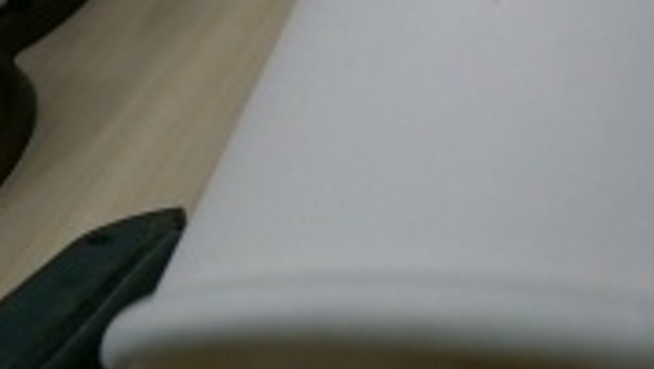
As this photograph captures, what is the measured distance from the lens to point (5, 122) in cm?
28.0

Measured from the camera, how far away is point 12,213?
26.5cm

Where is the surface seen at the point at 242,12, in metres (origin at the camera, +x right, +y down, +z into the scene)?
(-0.028, -0.061, 0.294)

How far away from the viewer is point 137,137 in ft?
0.88

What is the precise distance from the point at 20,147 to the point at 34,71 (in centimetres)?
4.7

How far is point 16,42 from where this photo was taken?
32.7cm

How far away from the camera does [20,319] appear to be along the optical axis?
0.08m

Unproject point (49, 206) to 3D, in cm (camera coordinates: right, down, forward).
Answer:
(-8.2, 0.7, 26.1)

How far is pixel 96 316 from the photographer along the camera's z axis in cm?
7.7

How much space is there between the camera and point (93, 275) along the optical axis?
0.08 metres

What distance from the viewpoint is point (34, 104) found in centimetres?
29.8

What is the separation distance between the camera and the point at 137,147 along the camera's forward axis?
0.26 m

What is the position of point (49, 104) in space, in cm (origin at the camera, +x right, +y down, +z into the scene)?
(-9.5, -2.8, 30.0)
